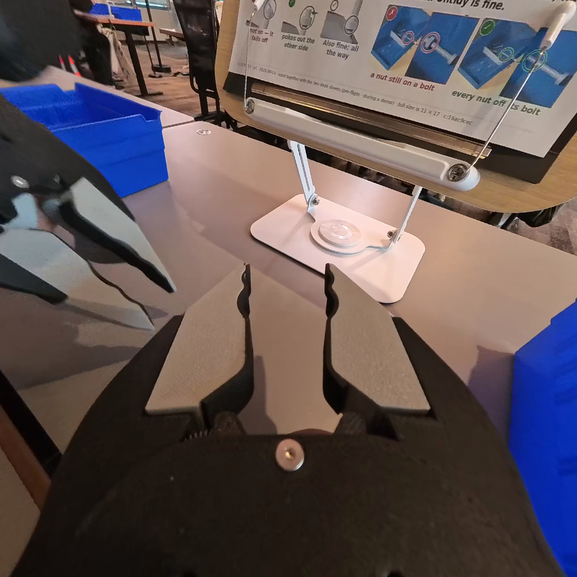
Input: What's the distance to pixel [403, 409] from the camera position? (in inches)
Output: Close to 2.5 inches.
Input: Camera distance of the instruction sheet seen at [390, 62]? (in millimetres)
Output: The depth is 182 millimetres.
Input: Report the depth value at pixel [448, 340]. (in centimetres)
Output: Close to 25.6 centimetres.
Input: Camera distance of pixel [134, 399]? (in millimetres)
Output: Close to 64 millimetres.
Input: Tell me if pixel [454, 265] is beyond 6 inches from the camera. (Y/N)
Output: Y
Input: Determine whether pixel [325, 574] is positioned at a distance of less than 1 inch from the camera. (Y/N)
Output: N
